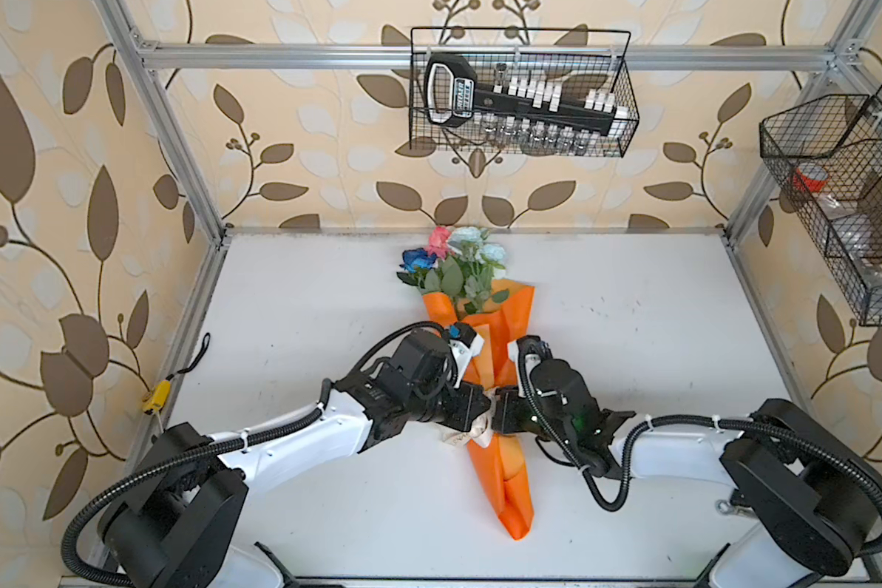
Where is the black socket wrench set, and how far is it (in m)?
(523, 106), 0.857 m
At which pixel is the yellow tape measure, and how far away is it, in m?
(159, 397), 0.991 m
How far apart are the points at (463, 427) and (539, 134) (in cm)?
49.0
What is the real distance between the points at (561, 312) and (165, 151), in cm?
85.1
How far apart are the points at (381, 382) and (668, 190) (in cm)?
82.1
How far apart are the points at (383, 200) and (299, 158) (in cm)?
20.0
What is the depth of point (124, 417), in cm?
95.7
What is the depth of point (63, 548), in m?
0.413
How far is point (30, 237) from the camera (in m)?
0.725
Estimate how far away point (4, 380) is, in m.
0.685
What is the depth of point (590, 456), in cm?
68.0
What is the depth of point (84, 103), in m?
0.839
